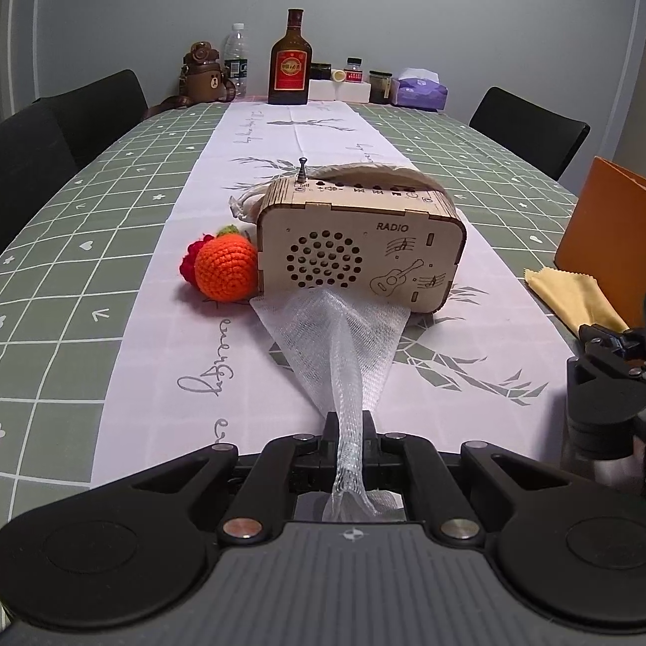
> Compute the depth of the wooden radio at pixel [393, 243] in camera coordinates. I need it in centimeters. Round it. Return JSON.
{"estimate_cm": 20}
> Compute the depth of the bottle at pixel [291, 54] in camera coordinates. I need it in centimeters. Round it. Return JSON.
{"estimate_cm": 68}
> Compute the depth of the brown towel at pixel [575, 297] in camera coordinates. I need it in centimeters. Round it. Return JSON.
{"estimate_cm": 27}
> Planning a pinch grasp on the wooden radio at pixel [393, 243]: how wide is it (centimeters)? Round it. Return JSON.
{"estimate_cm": 6}
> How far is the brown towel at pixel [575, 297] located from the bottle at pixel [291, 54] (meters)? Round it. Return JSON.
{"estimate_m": 0.81}
